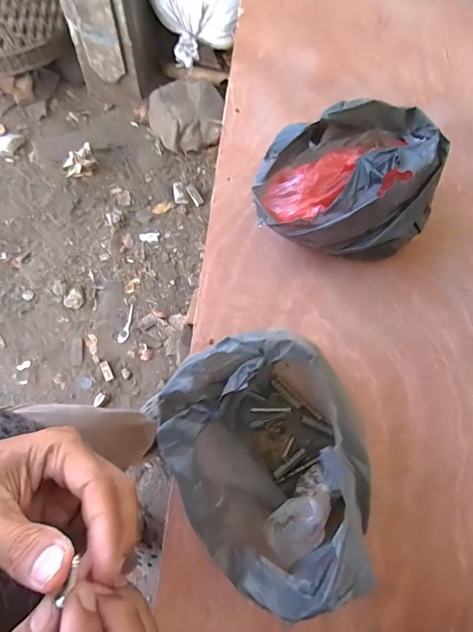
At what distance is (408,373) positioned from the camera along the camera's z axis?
437 mm

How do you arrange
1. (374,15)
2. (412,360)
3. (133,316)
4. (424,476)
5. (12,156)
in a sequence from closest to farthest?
(424,476) < (412,360) < (374,15) < (133,316) < (12,156)

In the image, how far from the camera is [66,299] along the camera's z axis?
1.627 metres

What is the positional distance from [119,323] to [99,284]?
190mm

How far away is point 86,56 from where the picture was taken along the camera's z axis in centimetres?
192.0

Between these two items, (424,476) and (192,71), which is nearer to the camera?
(424,476)

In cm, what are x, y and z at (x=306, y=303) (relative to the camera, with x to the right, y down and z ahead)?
(8.2, -1.4, 46.8)

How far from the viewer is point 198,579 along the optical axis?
36.6 cm

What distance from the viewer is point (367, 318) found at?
45.6cm

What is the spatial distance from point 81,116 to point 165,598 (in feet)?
7.245

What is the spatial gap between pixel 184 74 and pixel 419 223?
1986 mm

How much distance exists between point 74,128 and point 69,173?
31.5 cm

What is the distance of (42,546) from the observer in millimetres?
182

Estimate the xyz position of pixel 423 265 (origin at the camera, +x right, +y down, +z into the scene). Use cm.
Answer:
(22.3, -6.1, 47.5)

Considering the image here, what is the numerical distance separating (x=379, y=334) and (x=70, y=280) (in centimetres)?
149.1

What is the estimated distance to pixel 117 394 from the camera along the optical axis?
1497 millimetres

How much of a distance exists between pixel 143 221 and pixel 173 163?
1.140 ft

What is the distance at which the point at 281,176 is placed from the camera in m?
0.415

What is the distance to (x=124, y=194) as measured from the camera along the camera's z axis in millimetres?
1879

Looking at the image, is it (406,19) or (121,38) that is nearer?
(406,19)

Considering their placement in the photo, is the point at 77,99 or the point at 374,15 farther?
the point at 77,99

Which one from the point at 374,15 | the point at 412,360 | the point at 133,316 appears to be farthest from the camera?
the point at 133,316

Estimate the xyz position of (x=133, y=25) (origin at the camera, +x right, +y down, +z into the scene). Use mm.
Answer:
(-465, -1311, 1802)
